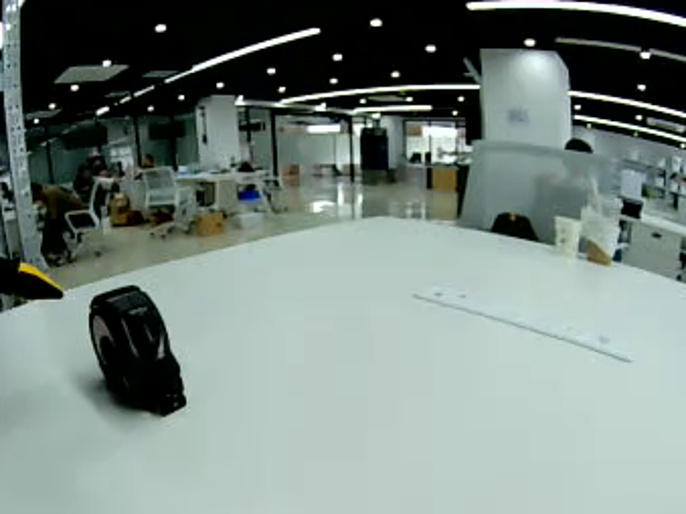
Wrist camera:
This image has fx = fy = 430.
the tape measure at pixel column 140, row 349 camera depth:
0.3 m
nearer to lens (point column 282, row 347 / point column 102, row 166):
point column 282, row 347
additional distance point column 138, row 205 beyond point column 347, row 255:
3.8 m
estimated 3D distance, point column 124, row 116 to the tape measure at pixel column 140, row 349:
5.8 m
